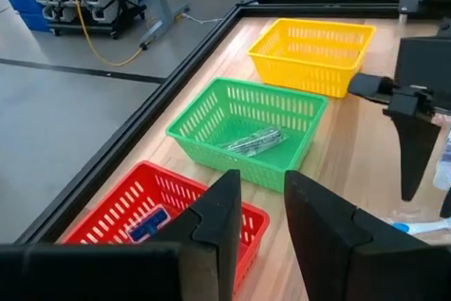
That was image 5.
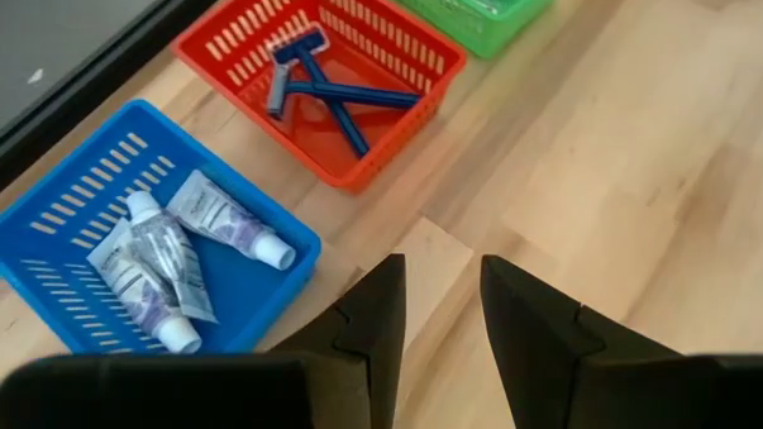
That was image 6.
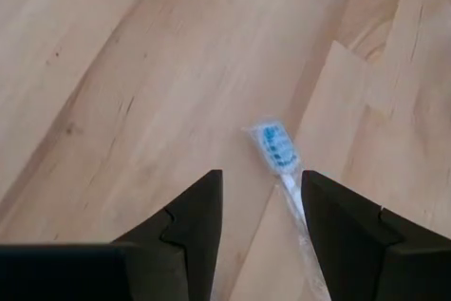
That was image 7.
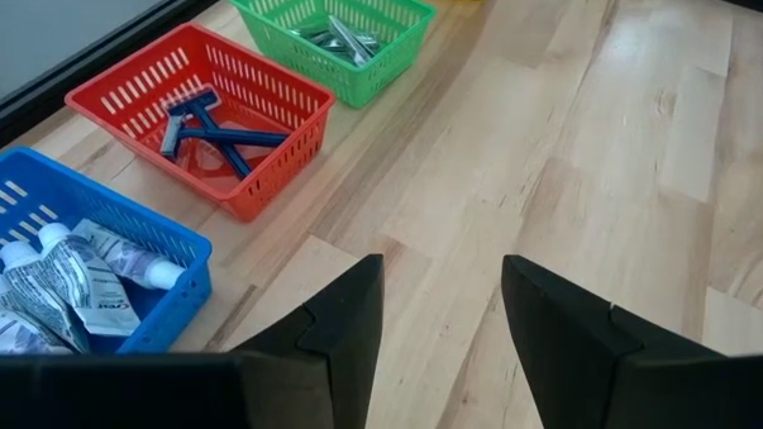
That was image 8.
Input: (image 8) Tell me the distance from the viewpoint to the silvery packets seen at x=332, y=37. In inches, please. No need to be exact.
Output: around 16 inches
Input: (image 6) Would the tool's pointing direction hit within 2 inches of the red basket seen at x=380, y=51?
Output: no
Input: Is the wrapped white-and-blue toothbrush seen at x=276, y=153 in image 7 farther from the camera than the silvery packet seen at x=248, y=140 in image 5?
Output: no
